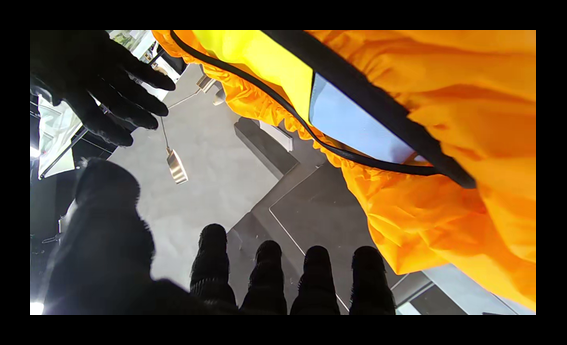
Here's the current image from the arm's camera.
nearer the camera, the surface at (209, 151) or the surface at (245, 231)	the surface at (245, 231)
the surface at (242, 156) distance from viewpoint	780 mm
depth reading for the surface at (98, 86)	242 mm
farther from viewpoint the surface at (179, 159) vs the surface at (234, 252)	the surface at (179, 159)
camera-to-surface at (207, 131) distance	888 mm
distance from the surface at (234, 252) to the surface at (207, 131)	509 mm
